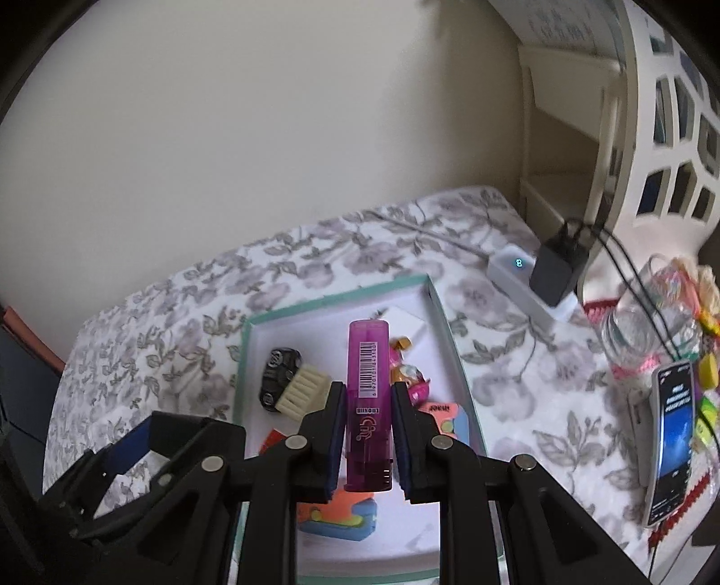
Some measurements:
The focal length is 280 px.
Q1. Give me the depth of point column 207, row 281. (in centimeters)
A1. 45.8 cm or so.

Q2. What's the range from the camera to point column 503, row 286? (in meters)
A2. Depth: 0.299 m.

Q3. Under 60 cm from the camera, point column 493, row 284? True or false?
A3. true

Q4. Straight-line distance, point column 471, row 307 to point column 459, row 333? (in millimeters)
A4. Somewhere around 39 mm.

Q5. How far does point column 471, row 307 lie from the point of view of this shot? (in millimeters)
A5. Its depth is about 302 mm.

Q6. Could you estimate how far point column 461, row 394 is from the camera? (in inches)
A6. I'd say 9.5 in.

